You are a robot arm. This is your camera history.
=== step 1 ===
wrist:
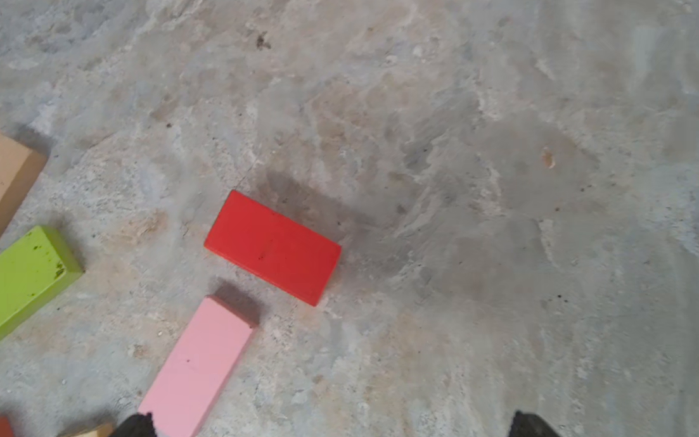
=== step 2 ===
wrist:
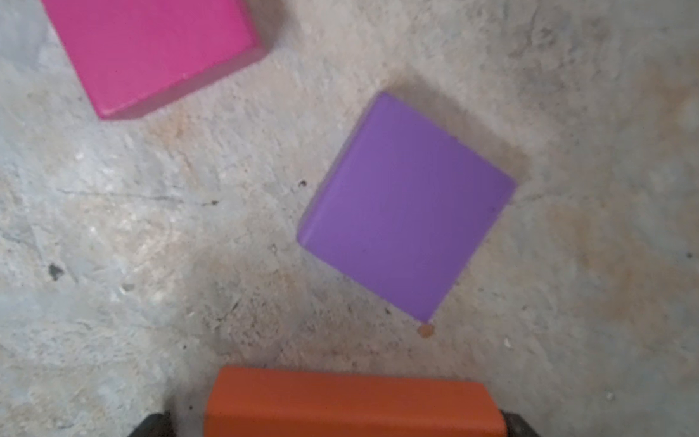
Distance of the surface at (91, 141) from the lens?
around 0.09m
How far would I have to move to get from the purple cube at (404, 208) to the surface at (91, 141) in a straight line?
around 0.07m
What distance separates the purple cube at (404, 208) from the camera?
around 0.08m
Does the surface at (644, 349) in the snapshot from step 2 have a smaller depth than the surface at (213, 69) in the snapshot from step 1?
yes
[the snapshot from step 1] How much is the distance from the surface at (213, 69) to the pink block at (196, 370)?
around 0.15m
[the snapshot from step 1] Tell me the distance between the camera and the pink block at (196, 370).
around 0.21m
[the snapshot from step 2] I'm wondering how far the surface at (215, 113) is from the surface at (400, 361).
around 0.07m
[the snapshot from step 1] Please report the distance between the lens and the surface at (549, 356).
around 0.23m
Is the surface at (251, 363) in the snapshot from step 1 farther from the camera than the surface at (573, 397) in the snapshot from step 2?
yes
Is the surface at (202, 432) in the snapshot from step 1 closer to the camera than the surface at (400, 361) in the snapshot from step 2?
no
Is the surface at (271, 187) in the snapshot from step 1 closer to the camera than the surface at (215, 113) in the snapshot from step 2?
no
